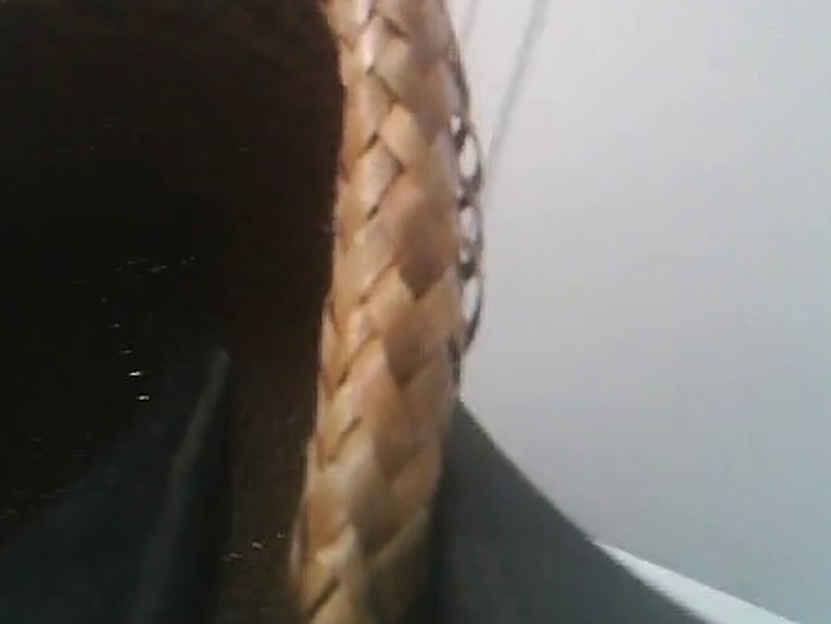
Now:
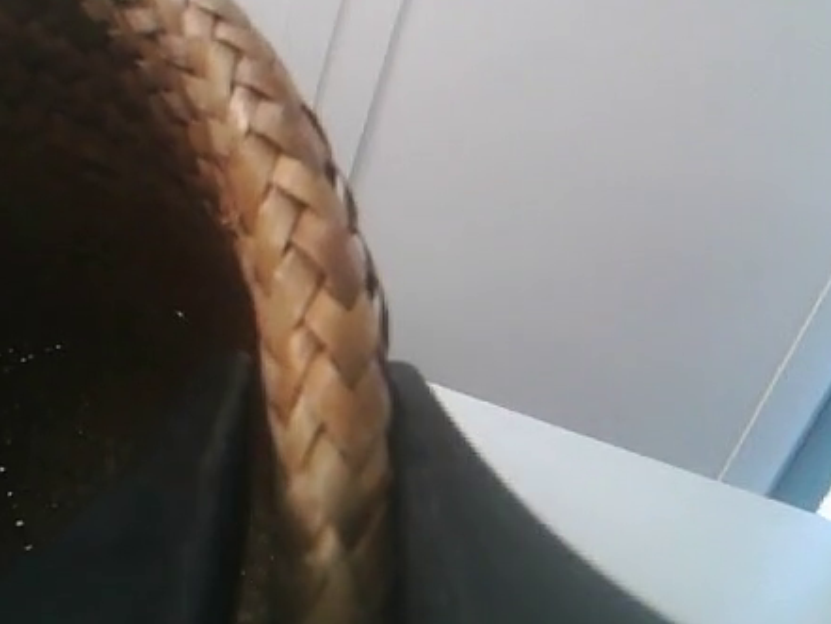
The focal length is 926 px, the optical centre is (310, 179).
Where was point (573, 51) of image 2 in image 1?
[698, 176]
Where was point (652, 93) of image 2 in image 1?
[784, 221]
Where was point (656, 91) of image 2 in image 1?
[788, 220]
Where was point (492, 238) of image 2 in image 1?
[611, 364]
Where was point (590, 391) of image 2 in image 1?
[718, 536]
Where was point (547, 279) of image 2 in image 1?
[671, 412]
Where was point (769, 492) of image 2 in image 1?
out of view
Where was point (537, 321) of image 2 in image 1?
[660, 456]
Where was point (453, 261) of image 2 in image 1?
[569, 386]
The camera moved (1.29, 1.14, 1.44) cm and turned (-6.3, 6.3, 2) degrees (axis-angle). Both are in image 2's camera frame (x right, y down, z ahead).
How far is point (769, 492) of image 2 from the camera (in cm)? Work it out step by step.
In image 1: out of view, so can't triangulate
Estimated depth ≈ 119.2 cm
